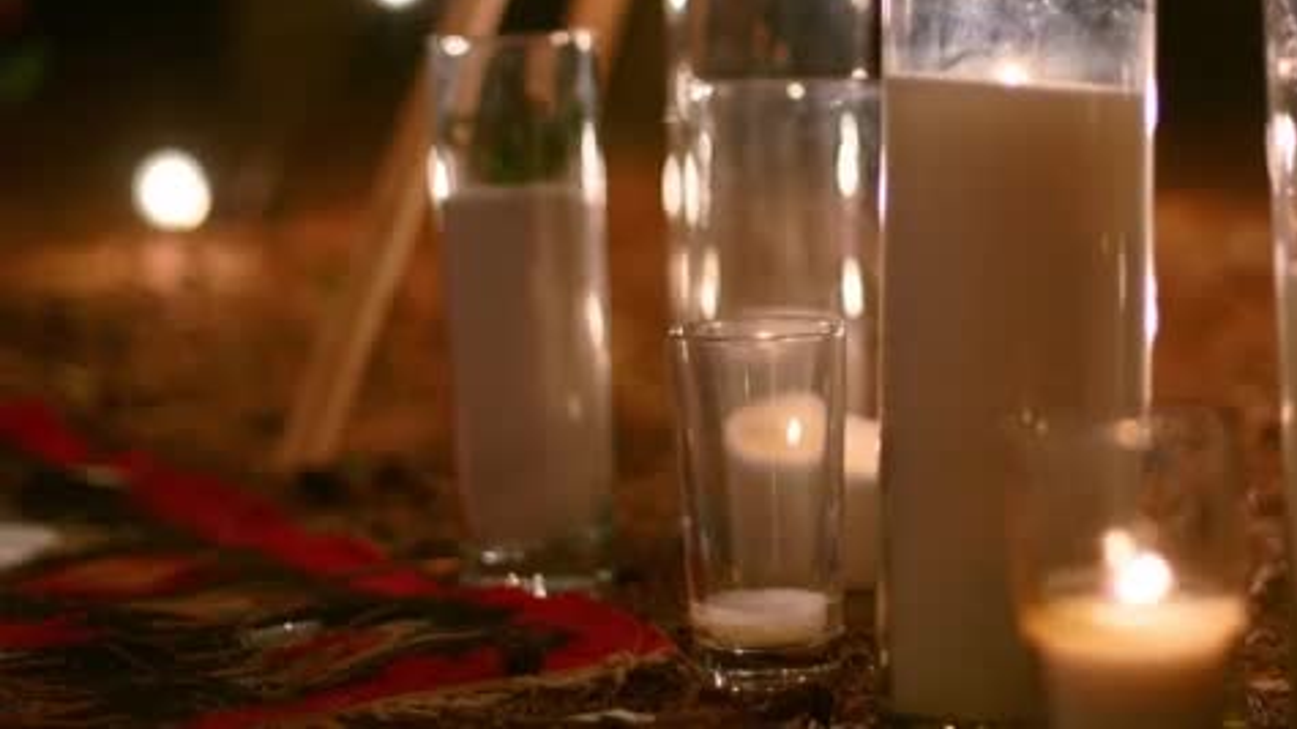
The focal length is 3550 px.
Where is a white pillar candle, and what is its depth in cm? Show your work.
Location: (992, 348)
Endpoints: (932, 713), (1036, 86)
Span in pixels = √((1036 - 932)² + (713 - 86)²) = 636 px
Real span ≈ 23.0 cm
Distance from the camera = focal length × real span / span in pixels = 3550 × 23.0 / 636 = 128.4 cm
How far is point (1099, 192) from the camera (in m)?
1.275
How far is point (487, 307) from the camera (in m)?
1.554
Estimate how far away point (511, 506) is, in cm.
155.6
